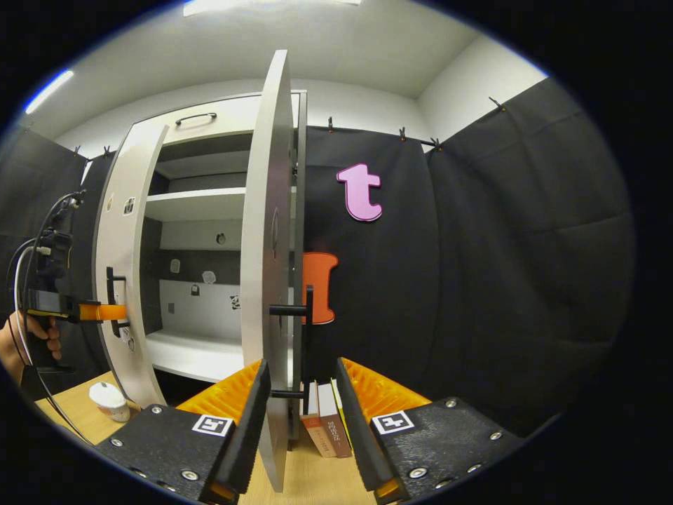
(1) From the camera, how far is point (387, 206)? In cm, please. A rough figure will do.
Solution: 101cm
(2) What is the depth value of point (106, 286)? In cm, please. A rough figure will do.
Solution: 19cm
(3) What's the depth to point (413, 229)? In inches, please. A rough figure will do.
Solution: 40in
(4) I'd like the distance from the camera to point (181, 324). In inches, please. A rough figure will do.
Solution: 26in
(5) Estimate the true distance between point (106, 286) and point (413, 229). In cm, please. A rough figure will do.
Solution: 108cm
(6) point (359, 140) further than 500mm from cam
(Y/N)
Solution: Y
